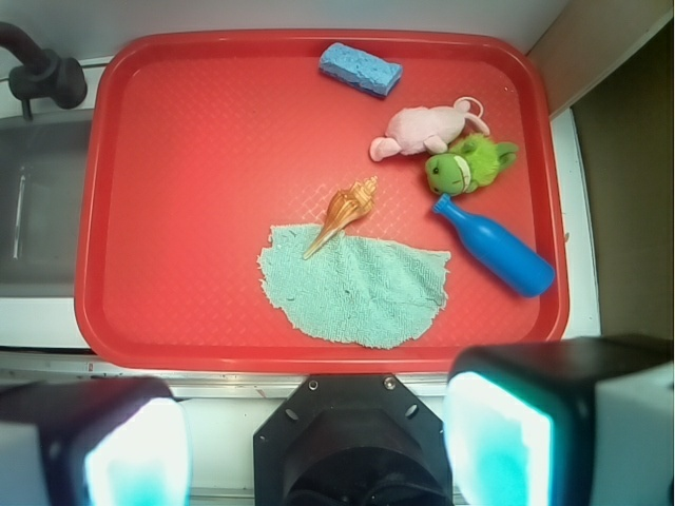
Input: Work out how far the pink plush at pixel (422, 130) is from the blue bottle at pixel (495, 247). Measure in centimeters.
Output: About 11.0 centimeters.
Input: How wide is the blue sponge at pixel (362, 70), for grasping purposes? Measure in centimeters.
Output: Somewhere near 3.3 centimeters.
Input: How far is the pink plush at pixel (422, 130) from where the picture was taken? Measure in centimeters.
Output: Looks like 27.6 centimeters.
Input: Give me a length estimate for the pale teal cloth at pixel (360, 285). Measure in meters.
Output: I make the pale teal cloth at pixel (360, 285) about 0.158 meters.
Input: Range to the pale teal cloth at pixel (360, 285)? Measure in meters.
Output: I'd say 0.293 meters.
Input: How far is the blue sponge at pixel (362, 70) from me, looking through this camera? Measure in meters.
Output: Roughly 0.299 meters.
